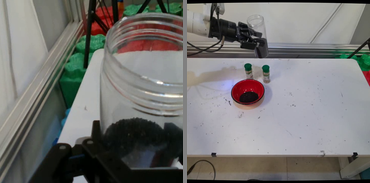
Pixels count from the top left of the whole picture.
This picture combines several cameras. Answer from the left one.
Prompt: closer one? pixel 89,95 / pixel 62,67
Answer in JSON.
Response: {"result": "pixel 89,95"}

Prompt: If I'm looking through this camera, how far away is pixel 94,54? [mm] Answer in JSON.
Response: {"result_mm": 797}

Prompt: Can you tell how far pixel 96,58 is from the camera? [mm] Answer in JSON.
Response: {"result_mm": 774}

